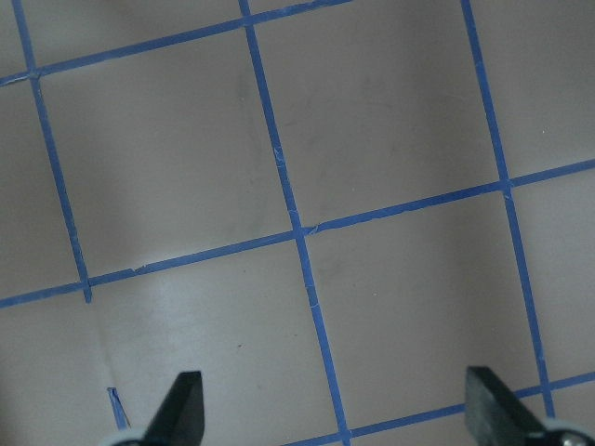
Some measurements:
please estimate depth for the point at column 301, row 309
Give it in millimeters.
490 mm.
How far is the point at column 502, row 204 located from the point at column 23, row 322 in millimeters?
557 mm.
Under 260 mm from the camera, the point at column 23, row 322? Answer yes or no.
No.
Does the point at column 502, row 204 lie beyond 1000 mm of the camera? Answer yes or no.
No.
How distant is the point at column 24, row 369 from the point at column 235, row 51 in millimeters?
431 mm.
Find the depth of the point at column 24, row 369. Give it in millimeters.
491 mm.
What's the spatial distance between the point at column 301, row 309 and the point at column 531, row 261 in millimeters?
266 mm.
Let me know the depth of the point at column 235, row 51. Give it in millimeters.
472 mm.
